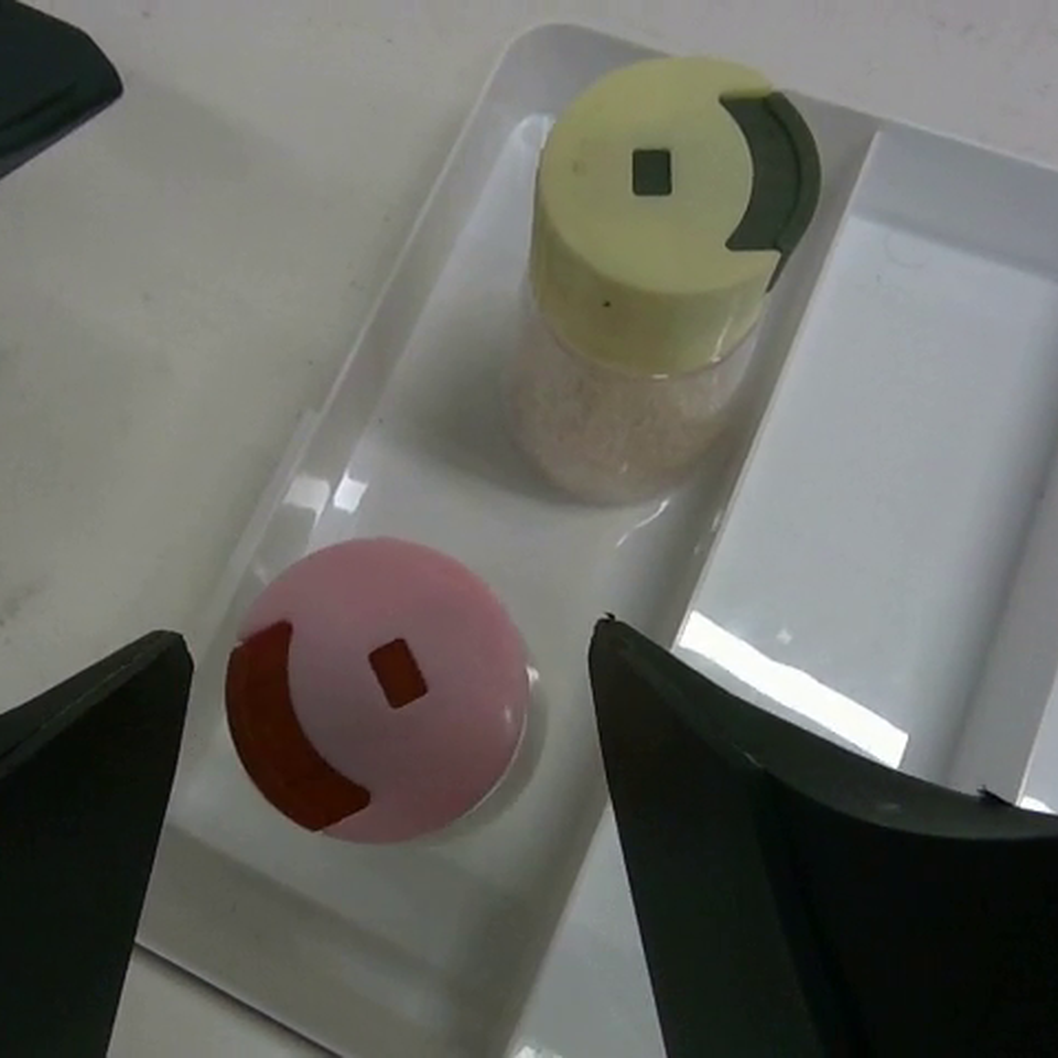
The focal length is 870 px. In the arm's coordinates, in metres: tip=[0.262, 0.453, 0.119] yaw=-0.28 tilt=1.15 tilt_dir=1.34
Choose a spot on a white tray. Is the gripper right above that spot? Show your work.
White tray: at (880, 583)
Where the gripper would land: (386, 649)
Offset right in the picture ≈ 0.121 m
Offset up in the picture ≈ 0.028 m
Picture right, in the arm's axes = (cos(yaw), sin(yaw)) = (cos(-0.28), sin(-0.28)) = (0.961, -0.276)
Picture up, in the arm's axes = (-sin(yaw), cos(yaw)) = (0.276, 0.961)
Move = offset right × picture right + offset up × picture up = 0.121 × (0.961, -0.276) + 0.028 × (0.276, 0.961) = (0.124, -0.006) m
New position = tip + move = (0.262, 0.453) + (0.124, -0.006) = (0.386, 0.447) m
Distance to move = √(0.124² + (-0.006)²) = 0.124 m
Lined up (within 0.02 m)? 0.124 ≥ 0.02, so no
